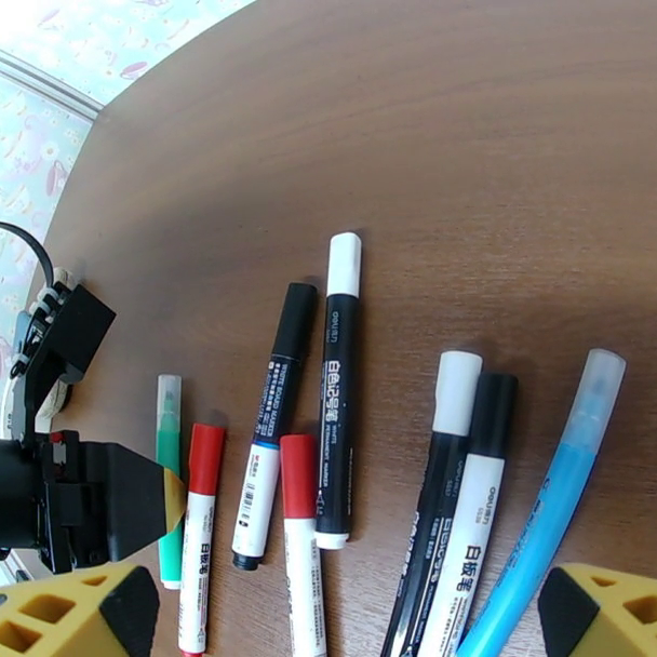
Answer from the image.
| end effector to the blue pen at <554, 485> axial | 51mm |
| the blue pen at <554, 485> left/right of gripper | right |
